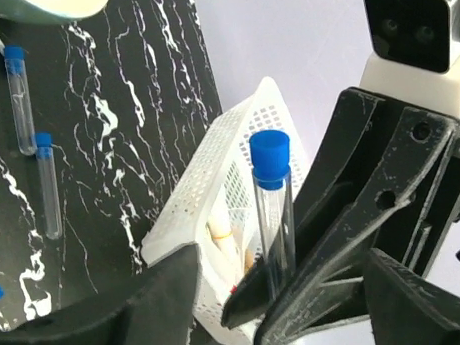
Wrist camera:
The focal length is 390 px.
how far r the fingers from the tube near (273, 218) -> 21 millimetres
